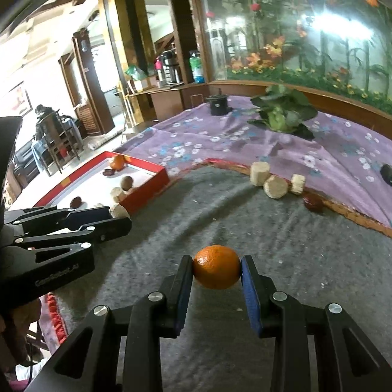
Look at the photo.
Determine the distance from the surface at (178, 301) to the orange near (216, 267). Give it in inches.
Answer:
Close to 1.5 inches.
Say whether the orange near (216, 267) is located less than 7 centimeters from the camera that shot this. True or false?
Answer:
false
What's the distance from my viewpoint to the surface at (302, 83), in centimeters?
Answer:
Looks like 93.9 centimeters.
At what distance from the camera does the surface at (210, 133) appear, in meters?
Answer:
I'd say 0.441 meters.
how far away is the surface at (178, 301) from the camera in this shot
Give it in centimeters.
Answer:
That's 7.4 centimeters.
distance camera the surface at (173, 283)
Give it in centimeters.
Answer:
The surface at (173, 283) sits about 8.8 centimeters away.
